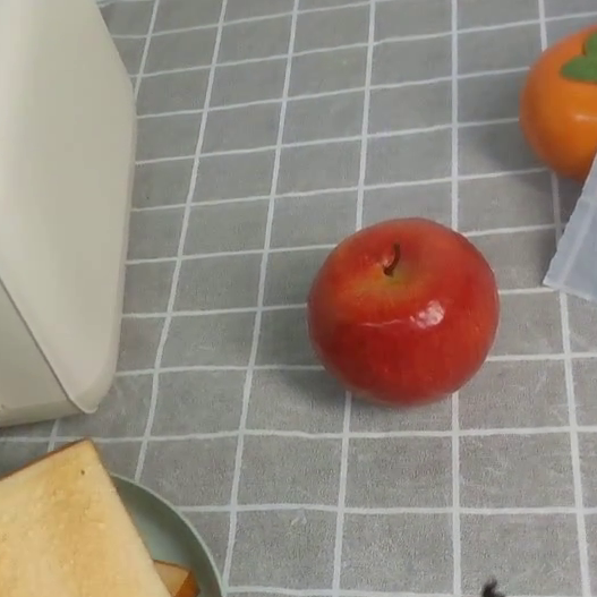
> Planning a pinch grasp on the red apple at pixel x=402, y=293: how wide is it? Tell me briefly.
The red apple at pixel x=402, y=293 measures 3.1 inches across.
> Depth reading at the red apple at pixel x=402, y=293? Tell me briefly.
The red apple at pixel x=402, y=293 sits 16.5 inches from the camera.
